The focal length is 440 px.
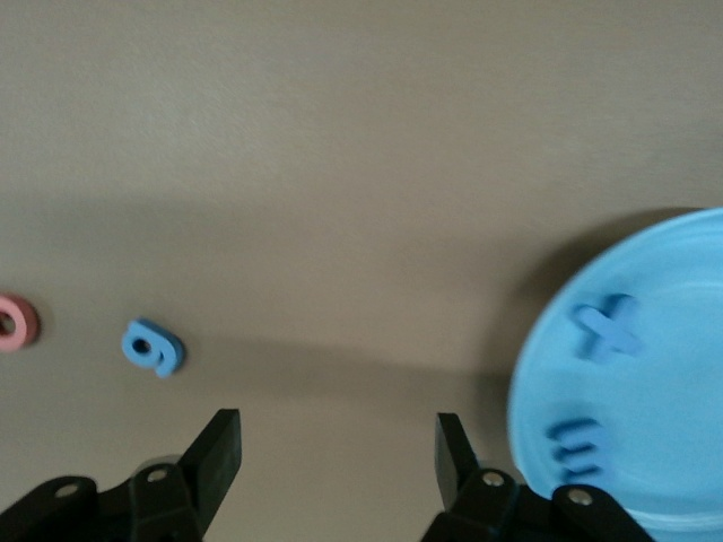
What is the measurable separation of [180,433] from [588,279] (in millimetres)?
245

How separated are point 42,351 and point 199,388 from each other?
99 mm

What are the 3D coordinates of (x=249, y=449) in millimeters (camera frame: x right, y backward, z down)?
(-70, -263, 105)

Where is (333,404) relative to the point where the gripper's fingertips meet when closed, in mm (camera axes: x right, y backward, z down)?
(-8, -87, 12)

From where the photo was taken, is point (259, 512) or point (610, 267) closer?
point (610, 267)

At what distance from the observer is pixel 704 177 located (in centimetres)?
21.0

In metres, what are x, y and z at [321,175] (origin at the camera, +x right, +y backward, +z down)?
(-0.022, -0.225, -0.052)

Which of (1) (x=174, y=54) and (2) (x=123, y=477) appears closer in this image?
(1) (x=174, y=54)

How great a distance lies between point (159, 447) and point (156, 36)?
0.233 metres

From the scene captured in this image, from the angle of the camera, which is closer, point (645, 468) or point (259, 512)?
point (645, 468)

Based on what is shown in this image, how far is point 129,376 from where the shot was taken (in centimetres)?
26.0

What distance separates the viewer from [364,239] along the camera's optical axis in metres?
0.230

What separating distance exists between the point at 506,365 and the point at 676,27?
0.179 m

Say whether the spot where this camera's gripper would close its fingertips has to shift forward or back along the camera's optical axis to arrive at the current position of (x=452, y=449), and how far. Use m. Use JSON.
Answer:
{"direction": "back", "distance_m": 0.037}

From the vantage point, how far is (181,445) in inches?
10.48

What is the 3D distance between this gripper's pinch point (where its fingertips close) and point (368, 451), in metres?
0.101

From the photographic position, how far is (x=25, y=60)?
227mm

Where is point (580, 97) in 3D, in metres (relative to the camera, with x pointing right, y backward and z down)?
(0.103, -0.207, -0.085)

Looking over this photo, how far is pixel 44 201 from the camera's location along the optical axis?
0.242 m

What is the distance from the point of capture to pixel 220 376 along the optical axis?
25.4cm

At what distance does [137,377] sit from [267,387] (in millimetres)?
80

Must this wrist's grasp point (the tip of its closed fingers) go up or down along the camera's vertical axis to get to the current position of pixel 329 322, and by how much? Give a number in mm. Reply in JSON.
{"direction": "up", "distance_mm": 37}

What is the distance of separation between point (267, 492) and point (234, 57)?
24.8 centimetres

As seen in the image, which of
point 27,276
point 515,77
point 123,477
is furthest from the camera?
point 123,477

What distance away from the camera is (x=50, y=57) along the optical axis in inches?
8.87

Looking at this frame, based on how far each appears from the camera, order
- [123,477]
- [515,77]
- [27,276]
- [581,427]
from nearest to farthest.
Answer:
[515,77] < [581,427] < [27,276] < [123,477]

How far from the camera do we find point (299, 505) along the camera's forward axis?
268mm
